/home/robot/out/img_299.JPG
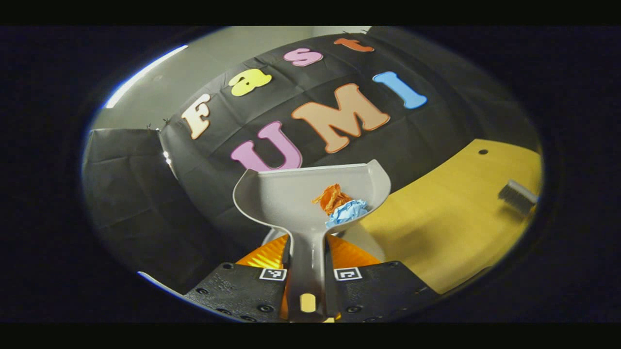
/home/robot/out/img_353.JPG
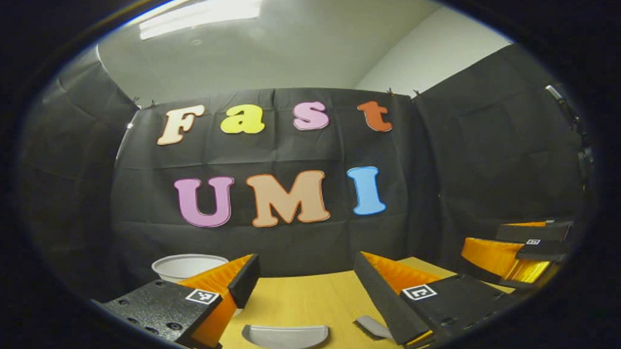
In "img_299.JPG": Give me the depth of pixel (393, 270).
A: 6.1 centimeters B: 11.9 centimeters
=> A
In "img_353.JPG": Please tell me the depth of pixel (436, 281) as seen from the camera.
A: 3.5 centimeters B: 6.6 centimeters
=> B
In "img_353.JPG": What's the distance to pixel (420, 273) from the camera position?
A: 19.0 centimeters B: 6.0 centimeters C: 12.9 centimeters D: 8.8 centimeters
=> D
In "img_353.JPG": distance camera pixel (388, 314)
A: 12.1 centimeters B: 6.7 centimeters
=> B
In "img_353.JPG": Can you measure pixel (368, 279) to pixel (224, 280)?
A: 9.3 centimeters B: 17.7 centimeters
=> A
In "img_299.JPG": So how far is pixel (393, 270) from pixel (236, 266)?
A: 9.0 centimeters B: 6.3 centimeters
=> A
